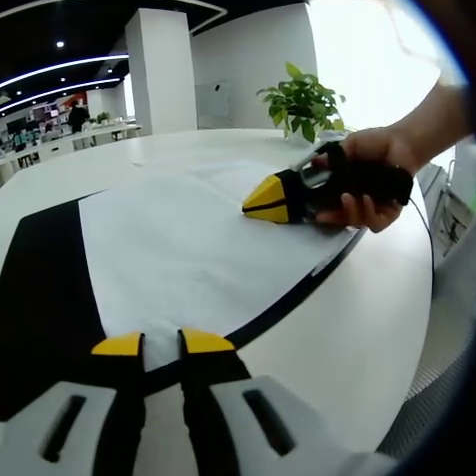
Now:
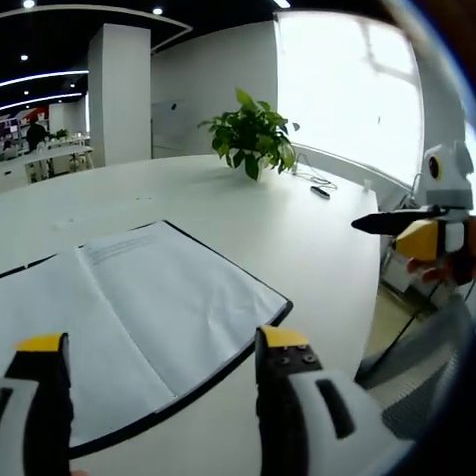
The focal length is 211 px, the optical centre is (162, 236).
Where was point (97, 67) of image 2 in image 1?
[137, 50]
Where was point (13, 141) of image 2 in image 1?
[53, 126]
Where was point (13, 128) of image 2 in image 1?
[54, 112]
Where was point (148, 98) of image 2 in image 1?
[191, 79]
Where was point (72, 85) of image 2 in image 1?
[110, 70]
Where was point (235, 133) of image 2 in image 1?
[292, 100]
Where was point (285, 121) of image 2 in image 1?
[332, 93]
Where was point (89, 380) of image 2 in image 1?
[235, 253]
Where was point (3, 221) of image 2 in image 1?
[73, 169]
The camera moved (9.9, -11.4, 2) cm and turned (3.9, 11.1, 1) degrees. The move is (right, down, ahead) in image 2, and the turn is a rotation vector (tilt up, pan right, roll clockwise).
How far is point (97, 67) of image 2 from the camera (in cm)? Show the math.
Same point in image 1: (137, 50)
Lens distortion: too large to triangulate
Estimated depth ≈ 208.2 cm
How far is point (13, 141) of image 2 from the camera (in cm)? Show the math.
Same point in image 1: (53, 126)
Lens distortion: too large to triangulate
Estimated depth ≈ 328.9 cm
